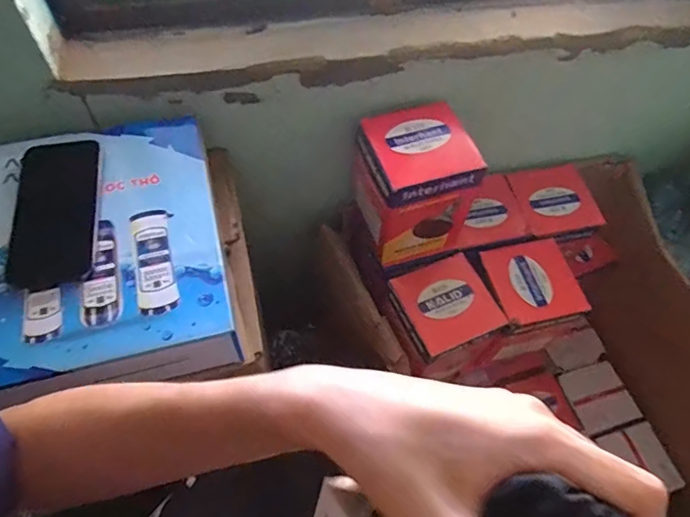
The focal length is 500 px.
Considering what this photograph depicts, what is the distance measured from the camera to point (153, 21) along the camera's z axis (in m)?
0.559

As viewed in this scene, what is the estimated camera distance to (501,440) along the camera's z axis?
0.188 meters

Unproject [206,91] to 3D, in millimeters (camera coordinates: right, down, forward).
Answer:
(-157, -190, 564)

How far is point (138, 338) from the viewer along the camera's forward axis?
427 mm

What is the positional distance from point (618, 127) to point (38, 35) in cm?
78.8

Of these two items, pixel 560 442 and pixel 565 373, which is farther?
pixel 565 373

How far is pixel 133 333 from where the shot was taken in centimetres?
42.9

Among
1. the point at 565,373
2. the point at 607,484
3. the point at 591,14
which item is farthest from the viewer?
the point at 565,373

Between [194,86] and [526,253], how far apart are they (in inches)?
19.65

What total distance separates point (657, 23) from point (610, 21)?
6.5cm

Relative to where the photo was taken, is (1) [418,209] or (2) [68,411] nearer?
(2) [68,411]

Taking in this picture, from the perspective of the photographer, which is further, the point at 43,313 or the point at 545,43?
the point at 545,43

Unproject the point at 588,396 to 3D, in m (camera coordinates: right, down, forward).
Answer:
(0.466, 0.264, 0.951)

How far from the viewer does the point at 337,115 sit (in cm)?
63.5

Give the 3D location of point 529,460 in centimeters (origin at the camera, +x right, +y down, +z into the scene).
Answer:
(6.8, 7.5, 18.5)

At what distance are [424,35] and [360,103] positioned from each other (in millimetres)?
112

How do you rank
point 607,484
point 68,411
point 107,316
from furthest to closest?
point 107,316 > point 68,411 > point 607,484

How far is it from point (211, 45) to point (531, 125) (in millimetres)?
461

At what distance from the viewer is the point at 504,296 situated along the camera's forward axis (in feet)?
2.254

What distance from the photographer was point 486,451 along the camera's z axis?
0.617 feet

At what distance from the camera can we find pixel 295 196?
716 millimetres

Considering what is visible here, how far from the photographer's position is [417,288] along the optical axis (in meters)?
0.684

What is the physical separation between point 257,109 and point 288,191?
5.45 inches
